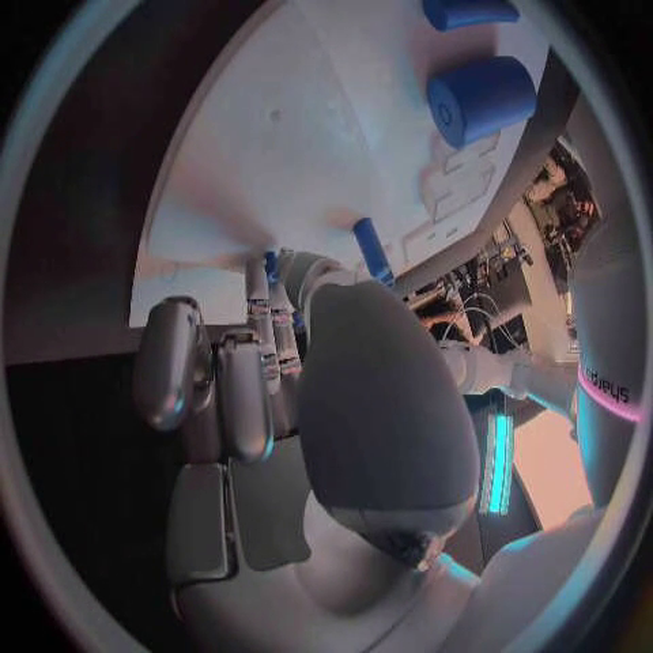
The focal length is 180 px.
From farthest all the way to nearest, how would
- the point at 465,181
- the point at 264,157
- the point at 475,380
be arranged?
the point at 475,380, the point at 465,181, the point at 264,157

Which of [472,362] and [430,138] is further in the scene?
[472,362]

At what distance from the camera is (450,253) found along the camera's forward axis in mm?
373

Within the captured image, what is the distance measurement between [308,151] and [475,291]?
1.034m

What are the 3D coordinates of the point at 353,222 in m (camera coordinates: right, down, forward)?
(0.024, -0.063, 0.130)

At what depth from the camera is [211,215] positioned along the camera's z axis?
0.241ft

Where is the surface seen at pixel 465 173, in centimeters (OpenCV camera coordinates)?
(12.0, -10.2, 10.4)

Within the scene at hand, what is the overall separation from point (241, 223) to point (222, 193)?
0.021 m

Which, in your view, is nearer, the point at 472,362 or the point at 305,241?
the point at 305,241

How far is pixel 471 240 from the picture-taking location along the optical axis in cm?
33.6

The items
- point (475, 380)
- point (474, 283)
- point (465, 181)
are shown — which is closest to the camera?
point (465, 181)

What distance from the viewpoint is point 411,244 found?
0.216 metres

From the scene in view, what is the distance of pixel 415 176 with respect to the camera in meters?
0.110

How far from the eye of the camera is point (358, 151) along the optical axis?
7.7 centimetres

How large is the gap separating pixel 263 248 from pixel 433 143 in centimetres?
13.0

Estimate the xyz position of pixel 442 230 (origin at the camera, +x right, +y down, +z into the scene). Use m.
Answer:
(0.166, -0.105, 0.206)

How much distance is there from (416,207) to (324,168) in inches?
4.71

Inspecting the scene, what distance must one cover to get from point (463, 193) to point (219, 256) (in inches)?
8.09

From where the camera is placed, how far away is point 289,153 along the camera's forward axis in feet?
0.213

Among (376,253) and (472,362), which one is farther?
(472,362)

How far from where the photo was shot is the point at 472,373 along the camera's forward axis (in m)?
0.353

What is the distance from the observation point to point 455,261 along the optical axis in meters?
0.485

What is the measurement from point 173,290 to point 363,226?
0.159 metres
